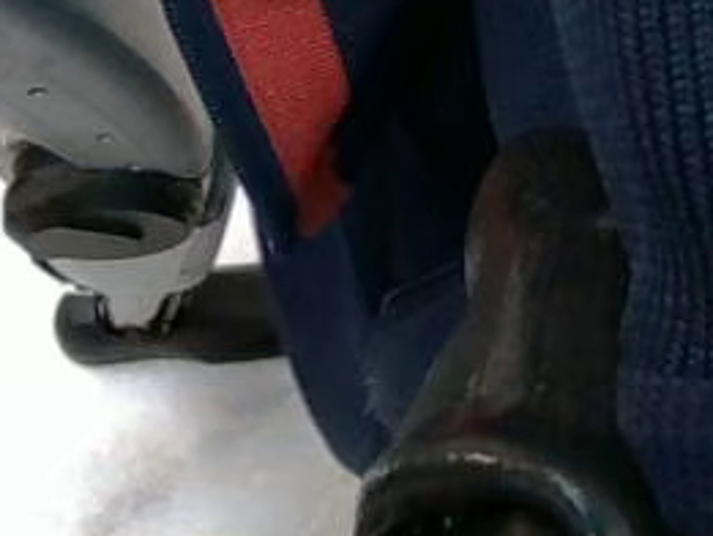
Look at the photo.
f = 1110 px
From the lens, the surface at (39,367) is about 81.0 centimetres away.
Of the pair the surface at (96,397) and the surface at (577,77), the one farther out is the surface at (96,397).
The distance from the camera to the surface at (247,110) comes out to 14.1 centimetres.
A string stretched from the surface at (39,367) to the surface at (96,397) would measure 4.6 centimetres.
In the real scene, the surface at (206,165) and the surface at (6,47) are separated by 13.4 centimetres, point to point.
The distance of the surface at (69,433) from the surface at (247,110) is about 68.7 centimetres.
